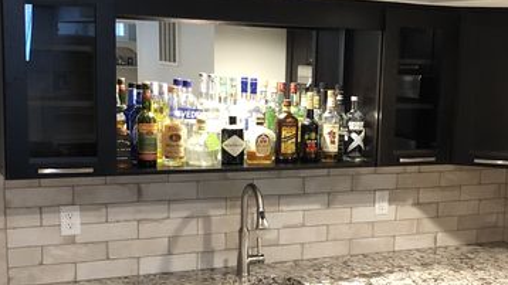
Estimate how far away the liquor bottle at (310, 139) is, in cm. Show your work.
Edge pixels: (310, 108), (310, 162)
Physical size ≈ 23.4 cm
Apparent size = 162 - 108 = 54 px
Focal length ≈ 850 px
Distance from the camera = focal length · physical size / apparent size = 850 · 23.4 / 54 = 368.3 cm
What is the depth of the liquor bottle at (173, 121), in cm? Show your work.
Edge pixels: (171, 84), (171, 167)
Physical size ≈ 32.4 cm
Apparent size = 167 - 84 = 83 px
Distance from the camera = focal length · physical size / apparent size = 850 · 32.4 / 83 = 331.8 cm
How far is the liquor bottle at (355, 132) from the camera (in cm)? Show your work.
Edge pixels: (355, 95), (355, 161)
Physical size ≈ 28.9 cm
Apparent size = 161 - 95 = 66 px
Distance from the camera = focal length · physical size / apparent size = 850 · 28.9 / 66 = 372.2 cm
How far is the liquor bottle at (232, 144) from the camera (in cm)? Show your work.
Edge pixels: (232, 115), (233, 166)
Physical size ≈ 20.7 cm
Apparent size = √((233 - 232)² + (166 - 115)²) = 51 px
Distance from the camera = focal length · physical size / apparent size = 850 · 20.7 / 51 = 345.0 cm
